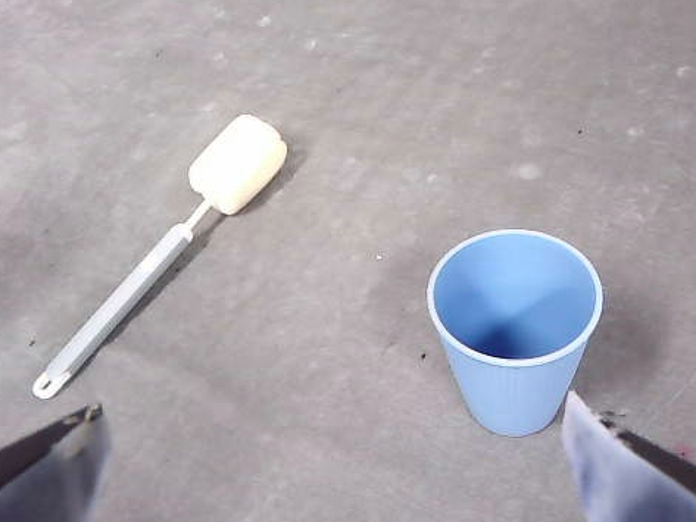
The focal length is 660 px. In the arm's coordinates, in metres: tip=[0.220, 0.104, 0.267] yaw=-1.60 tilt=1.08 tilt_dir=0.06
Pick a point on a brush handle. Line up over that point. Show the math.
Brush handle: at (87, 340)
Spot straight below the gripper: below the picture
Gap right in the picture: about -0.227 m
Gap up in the picture: about 0.223 m
Picture right, in the arm's axes = (cos(yaw), sin(yaw)) = (cos(-1.60), sin(-1.60)) = (-0.029, -1.000)
Picture up, in the arm's axes = (-sin(yaw), cos(yaw)) = (1.000, -0.029)
Move = gap right * picture right + gap up * picture up = -0.227 * (-0.029, -1.000) + 0.223 * (1.000, -0.029) = (0.230, 0.221) m
New position = tip + move = (0.220, 0.104) + (0.230, 0.221) = (0.450, 0.325) m
Distance to move = sqrt(0.230^2 + 0.221^2) = 0.319 m
Already lined up (within 0.02 m)? 0.319 >= 0.02, so no
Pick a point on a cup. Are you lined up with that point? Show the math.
Cup: at (512, 296)
Spot straight below the gripper: below the picture
Gap right in the picture: about 0.071 m
Gap up in the picture: about 0.176 m
Picture right, in the arm's axes = (cos(yaw), sin(yaw)) = (cos(-1.60), sin(-1.60)) = (-0.029, -1.000)
Picture up, in the arm's axes = (-sin(yaw), cos(yaw)) = (1.000, -0.029)
Move = gap right * picture right + gap up * picture up = 0.071 * (-0.029, -1.000) + 0.176 * (1.000, -0.029) = (0.174, -0.076) m
New position = tip + move = (0.220, 0.104) + (0.174, -0.076) = (0.394, 0.028) m
Distance to move = sqrt(0.174^2 + (-0.076)^2) = 0.190 m
Lined up (within 0.02 m)? 0.190 >= 0.02, so no
